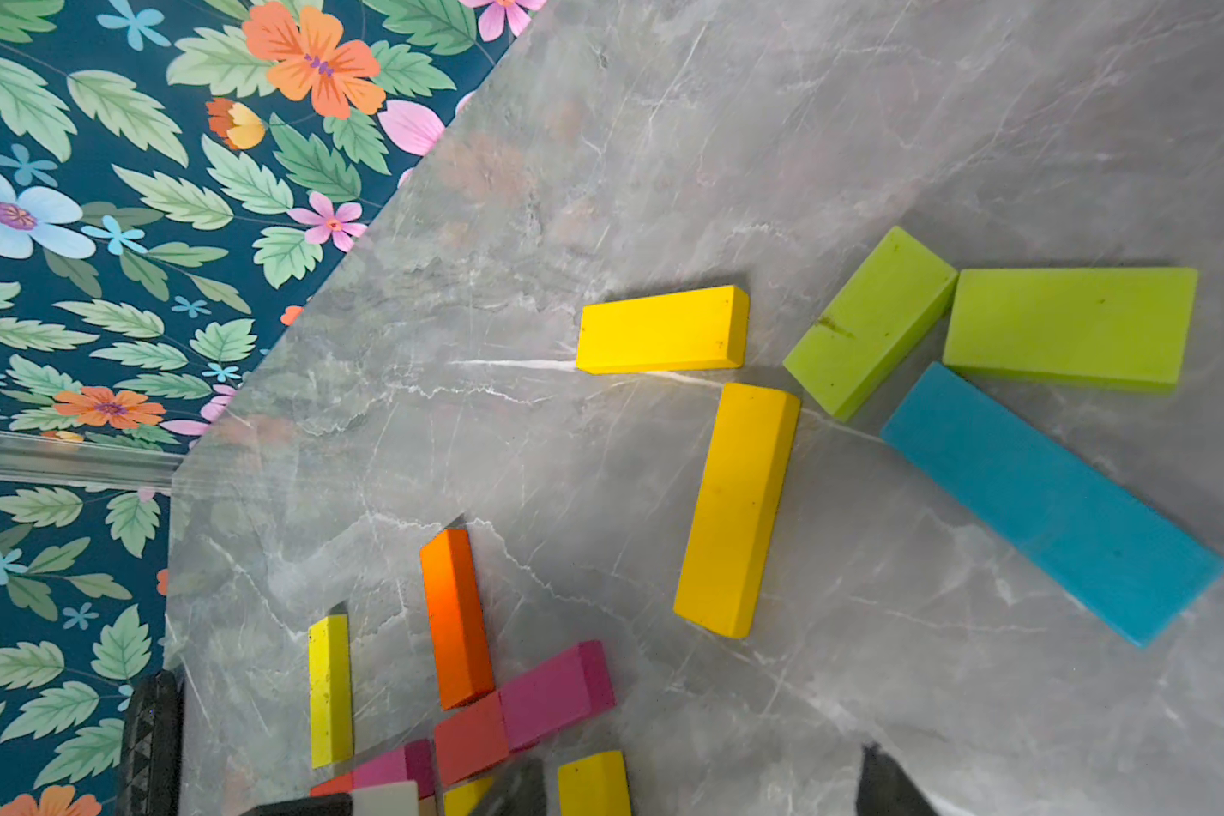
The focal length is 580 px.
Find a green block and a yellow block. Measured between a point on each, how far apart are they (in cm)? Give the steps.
Green block: at (894, 298), depth ≈ 19.9 cm
Yellow block: at (751, 444), depth ≈ 22.4 cm
Gap across the image ≈ 6.5 cm
Depth gap = 22.4 − 19.9 = 2.5 cm
Straight-line distance = √(gap across the image² + depth gap²) = √(6.5² + 2.5²) = 7.0 cm
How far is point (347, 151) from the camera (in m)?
0.44
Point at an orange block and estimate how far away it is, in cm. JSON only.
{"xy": [448, 559], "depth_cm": 33.0}
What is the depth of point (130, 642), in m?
0.67
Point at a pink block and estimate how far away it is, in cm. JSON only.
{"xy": [563, 692], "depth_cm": 26.3}
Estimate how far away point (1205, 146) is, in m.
0.17
